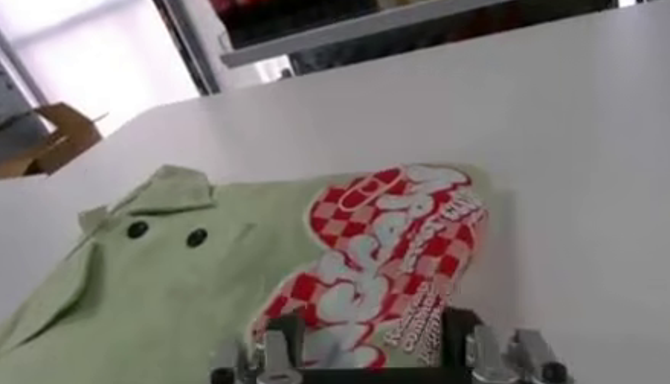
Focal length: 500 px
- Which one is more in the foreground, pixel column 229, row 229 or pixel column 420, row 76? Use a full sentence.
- Weighing pixel column 229, row 229 against pixel column 420, row 76 for camera distance, the nearer is pixel column 229, row 229.
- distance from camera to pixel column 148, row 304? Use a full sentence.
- Pixel column 148, row 304 is at a depth of 12 inches.
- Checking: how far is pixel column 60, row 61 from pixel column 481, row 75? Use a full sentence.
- A string stretched from pixel column 60, row 61 to pixel column 481, row 75 would measure 104 inches.
